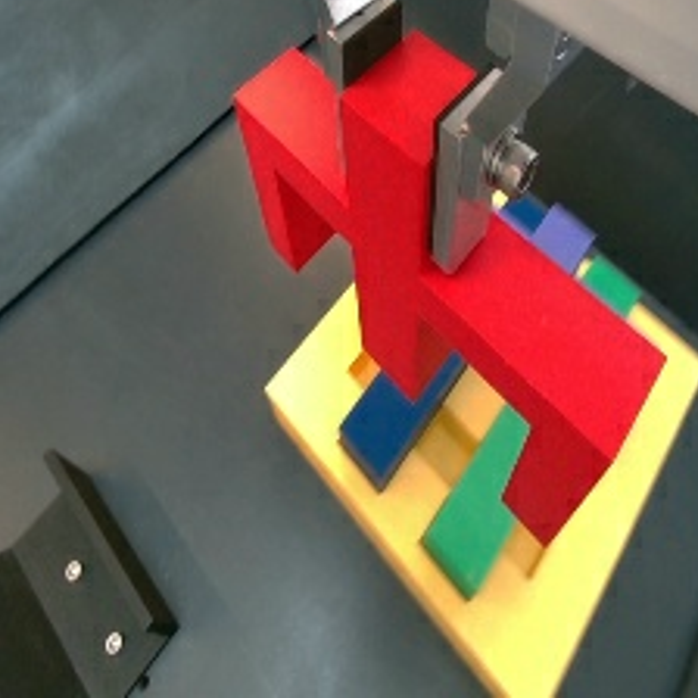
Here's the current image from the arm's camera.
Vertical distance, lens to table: 37.9 cm
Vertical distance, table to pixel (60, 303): 0.0 cm
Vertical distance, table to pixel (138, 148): 2.2 cm
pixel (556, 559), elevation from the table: 5.5 cm
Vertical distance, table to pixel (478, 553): 8.1 cm
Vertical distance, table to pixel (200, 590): 0.0 cm
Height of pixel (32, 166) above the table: 4.8 cm
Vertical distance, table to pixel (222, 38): 3.8 cm
